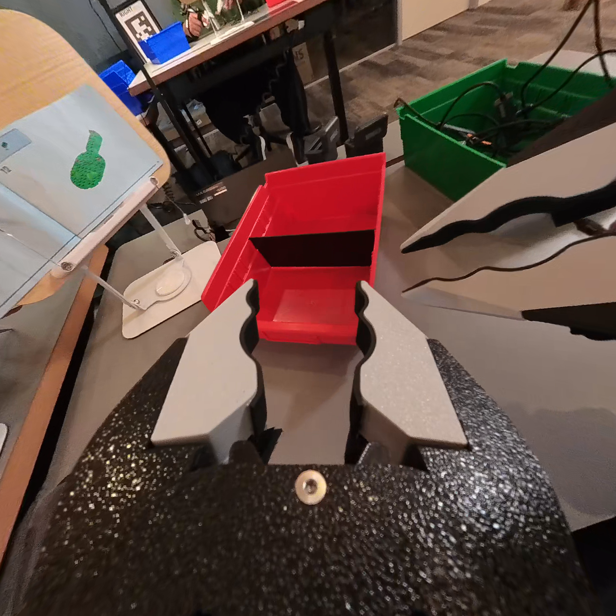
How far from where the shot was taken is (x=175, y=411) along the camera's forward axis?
0.221ft

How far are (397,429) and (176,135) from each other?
4325 millimetres

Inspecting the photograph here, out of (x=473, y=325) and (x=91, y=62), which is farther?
(x=91, y=62)

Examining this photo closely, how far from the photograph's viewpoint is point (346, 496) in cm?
4.8

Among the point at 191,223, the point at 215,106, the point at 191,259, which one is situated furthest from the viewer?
the point at 215,106

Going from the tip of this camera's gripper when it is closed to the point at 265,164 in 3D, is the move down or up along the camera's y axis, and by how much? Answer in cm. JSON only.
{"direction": "up", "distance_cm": 32.2}

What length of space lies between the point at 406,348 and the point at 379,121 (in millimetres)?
577

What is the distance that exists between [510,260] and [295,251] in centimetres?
30.5

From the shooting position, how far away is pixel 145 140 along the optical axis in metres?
0.439

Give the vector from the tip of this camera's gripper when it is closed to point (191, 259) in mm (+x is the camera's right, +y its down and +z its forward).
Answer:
(-251, -89, 405)

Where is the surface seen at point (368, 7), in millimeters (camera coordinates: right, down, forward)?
(686, -3394, 2917)

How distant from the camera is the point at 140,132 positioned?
43.3 cm

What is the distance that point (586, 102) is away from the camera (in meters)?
0.374

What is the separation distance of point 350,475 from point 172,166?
12.479 feet

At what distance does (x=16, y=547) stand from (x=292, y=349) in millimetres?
406

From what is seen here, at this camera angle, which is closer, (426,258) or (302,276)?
(426,258)

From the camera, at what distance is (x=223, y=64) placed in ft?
4.302

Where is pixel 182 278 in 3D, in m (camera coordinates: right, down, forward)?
(-0.253, -0.060, 0.519)

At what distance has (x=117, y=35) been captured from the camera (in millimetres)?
2537

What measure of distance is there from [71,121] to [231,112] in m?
1.734

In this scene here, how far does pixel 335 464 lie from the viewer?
27.5 centimetres

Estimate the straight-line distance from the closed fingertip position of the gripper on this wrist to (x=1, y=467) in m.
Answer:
0.487

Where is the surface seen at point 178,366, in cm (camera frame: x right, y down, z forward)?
(-4.0, 1.8, 8.0)

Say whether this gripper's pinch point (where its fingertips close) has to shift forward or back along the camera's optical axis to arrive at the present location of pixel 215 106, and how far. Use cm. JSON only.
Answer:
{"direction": "forward", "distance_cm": 153.4}

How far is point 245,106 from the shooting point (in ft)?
5.586

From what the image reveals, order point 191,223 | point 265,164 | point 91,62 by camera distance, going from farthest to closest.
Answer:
point 91,62
point 191,223
point 265,164

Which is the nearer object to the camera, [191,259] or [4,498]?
[4,498]
